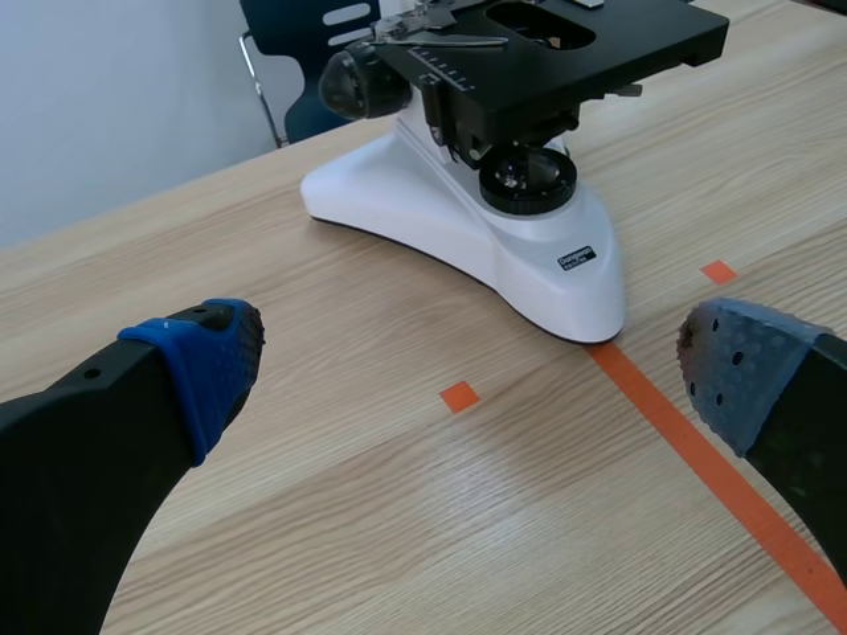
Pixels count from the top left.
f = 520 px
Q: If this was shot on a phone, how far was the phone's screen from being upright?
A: 48 deg.
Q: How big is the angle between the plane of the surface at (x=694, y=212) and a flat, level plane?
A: 0 deg.
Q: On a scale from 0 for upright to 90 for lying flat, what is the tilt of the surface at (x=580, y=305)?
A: 26 deg.
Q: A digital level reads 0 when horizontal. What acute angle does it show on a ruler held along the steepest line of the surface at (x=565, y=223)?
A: 50 deg.
